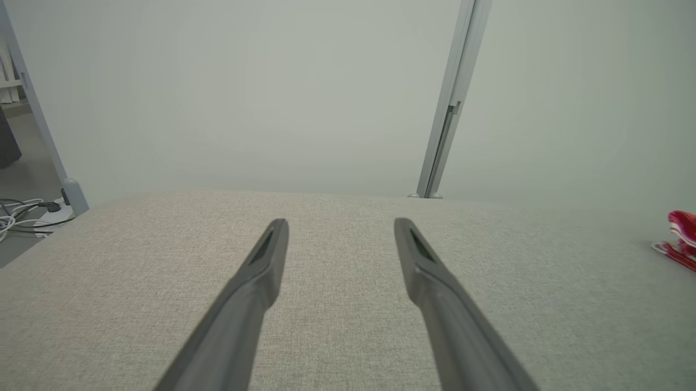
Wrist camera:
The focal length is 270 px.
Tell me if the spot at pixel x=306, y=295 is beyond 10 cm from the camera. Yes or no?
Yes.
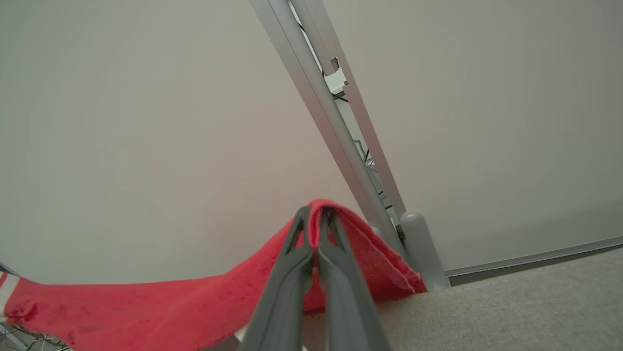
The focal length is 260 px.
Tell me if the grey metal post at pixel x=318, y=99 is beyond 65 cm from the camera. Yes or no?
No.
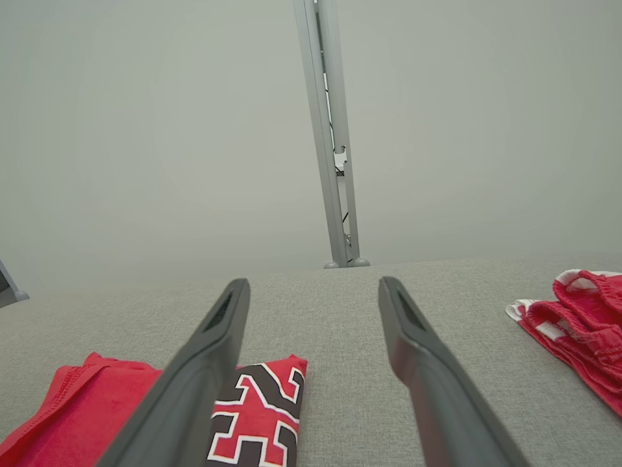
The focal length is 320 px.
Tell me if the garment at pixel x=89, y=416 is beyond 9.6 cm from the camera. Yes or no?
Yes.
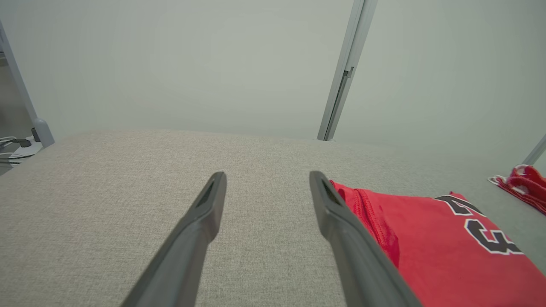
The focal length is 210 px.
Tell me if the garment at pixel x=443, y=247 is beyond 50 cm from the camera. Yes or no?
No.
